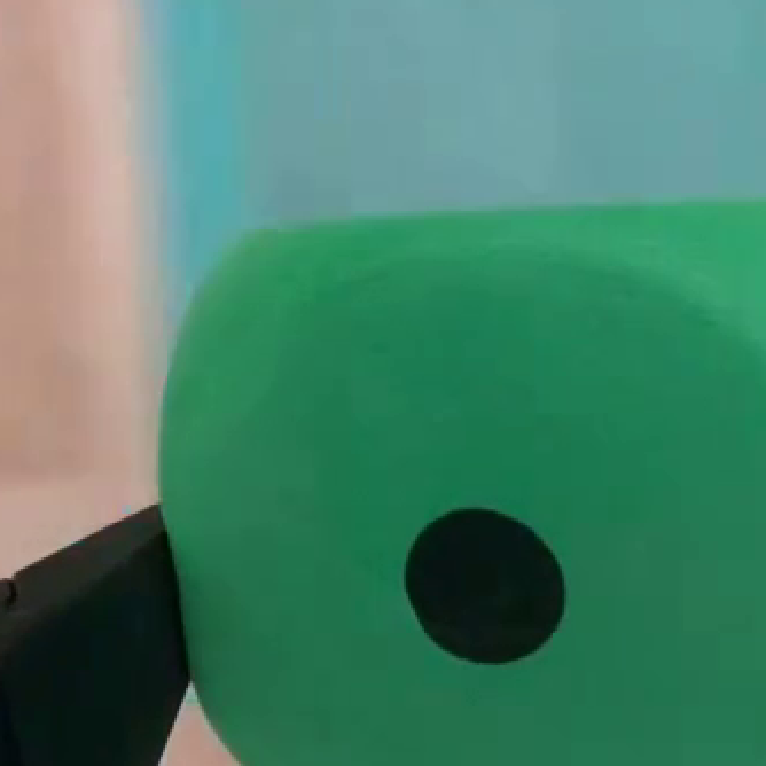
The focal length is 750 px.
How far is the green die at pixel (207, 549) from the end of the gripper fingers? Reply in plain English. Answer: The distance from the fingertips to the green die at pixel (207, 549) is 43 millimetres.
